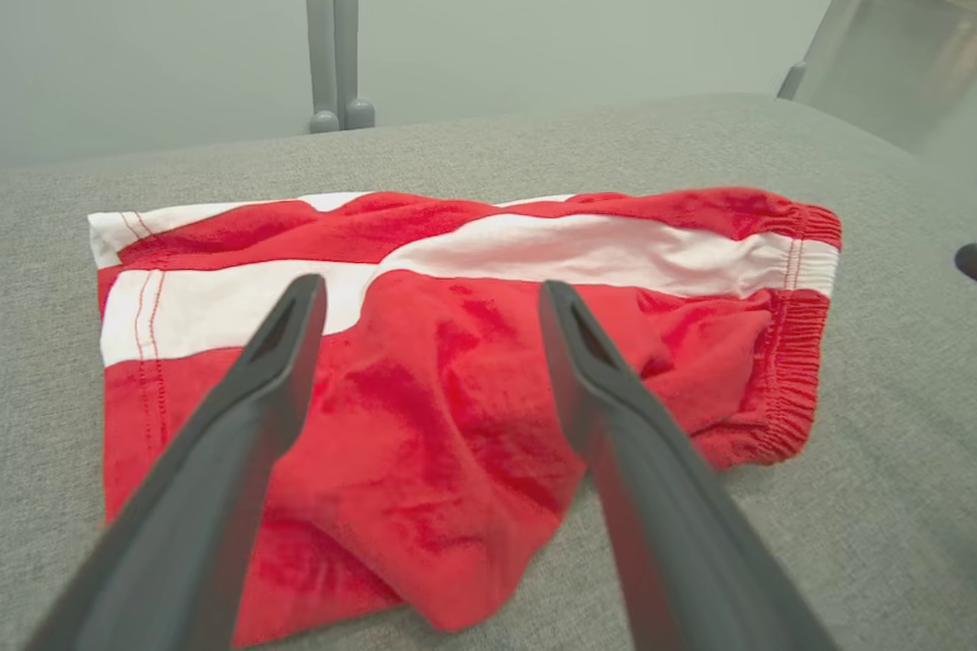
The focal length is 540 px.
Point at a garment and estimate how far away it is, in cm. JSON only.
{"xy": [428, 474], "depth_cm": 14.7}
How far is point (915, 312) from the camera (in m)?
0.278
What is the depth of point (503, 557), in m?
0.147
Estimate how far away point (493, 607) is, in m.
0.145
